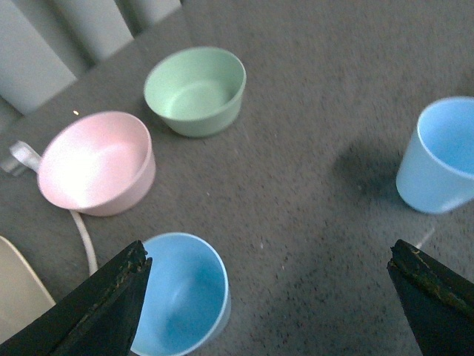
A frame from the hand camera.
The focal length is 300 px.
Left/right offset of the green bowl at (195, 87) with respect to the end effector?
6.4 cm to the left.
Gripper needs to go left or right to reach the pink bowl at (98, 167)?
Left.
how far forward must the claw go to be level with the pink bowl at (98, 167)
23.2 cm.
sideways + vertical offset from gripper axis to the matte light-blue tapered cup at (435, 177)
14.2 cm to the right, 3.9 cm down.
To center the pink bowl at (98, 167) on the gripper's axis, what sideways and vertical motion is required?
17.1 cm to the left, 8.8 cm down.
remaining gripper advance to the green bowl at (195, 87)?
33.0 cm.
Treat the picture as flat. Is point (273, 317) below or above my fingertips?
Below.
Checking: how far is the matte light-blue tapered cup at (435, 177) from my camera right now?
22.3 cm.
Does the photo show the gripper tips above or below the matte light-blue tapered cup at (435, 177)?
Below.
